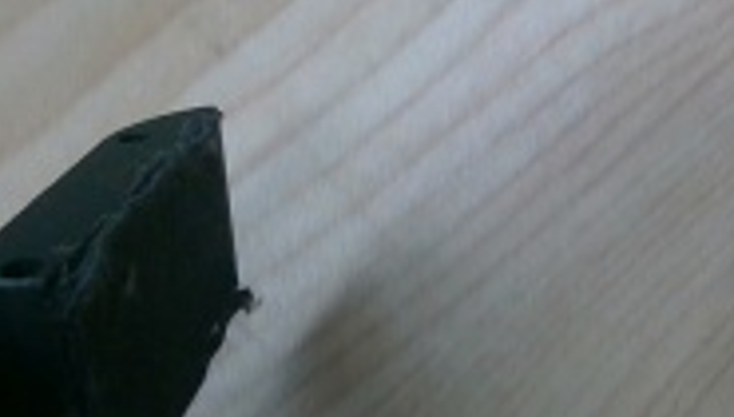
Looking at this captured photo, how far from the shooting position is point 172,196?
0.295 feet

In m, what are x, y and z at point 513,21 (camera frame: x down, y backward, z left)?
(-0.029, -0.132, -0.023)

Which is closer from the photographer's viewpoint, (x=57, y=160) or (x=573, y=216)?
(x=573, y=216)

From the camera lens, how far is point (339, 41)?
13.9cm

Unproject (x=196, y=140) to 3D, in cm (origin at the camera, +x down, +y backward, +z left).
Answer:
(-0.7, -9.6, 1.8)

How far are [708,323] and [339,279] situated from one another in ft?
0.17

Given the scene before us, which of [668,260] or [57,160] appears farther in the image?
[57,160]

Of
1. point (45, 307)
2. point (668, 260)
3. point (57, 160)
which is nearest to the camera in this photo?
point (45, 307)

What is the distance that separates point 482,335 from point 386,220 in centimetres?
2.2

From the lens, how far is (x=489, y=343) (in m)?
0.12

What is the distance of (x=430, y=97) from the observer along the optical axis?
131 millimetres

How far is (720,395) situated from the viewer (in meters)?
0.10

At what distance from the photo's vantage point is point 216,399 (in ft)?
0.41

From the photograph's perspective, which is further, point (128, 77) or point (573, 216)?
point (128, 77)

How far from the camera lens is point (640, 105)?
12.1 centimetres

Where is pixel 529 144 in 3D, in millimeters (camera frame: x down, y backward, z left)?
(-9, -124, -24)

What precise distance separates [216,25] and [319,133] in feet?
0.09

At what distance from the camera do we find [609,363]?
11.1 centimetres

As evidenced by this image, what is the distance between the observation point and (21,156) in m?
0.15

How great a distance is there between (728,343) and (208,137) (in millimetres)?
69

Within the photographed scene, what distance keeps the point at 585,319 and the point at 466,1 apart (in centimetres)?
5.4

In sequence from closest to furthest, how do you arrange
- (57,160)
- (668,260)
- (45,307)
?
(45,307)
(668,260)
(57,160)

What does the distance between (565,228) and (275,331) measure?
43mm
